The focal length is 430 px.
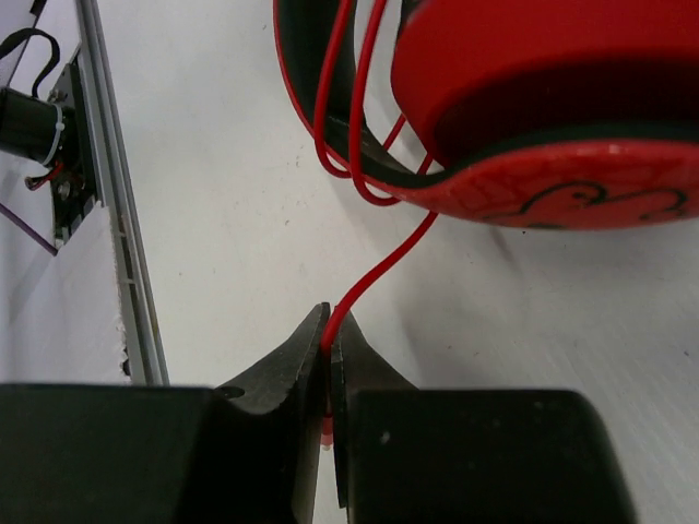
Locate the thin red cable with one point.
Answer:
(382, 268)

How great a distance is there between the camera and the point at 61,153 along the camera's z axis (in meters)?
0.437

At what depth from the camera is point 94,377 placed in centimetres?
34.3

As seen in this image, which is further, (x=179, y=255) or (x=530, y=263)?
(x=179, y=255)

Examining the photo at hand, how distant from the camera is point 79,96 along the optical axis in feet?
1.483

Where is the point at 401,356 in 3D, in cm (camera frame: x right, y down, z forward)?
(2.1, 3.6, 17.4)

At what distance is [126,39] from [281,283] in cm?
34.4

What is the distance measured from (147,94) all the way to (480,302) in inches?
13.34

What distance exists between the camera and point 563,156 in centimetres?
7.3

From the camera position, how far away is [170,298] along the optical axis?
289 mm

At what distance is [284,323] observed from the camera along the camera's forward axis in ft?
0.715

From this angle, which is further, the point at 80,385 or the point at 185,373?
the point at 185,373

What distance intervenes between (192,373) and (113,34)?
0.377 meters

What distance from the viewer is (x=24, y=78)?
2.027 ft

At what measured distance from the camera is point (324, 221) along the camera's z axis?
0.211 m

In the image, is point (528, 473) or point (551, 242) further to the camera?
point (551, 242)

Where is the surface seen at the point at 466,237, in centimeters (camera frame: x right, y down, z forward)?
(4.5, -1.2, 16.4)

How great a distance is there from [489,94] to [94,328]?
0.375 meters
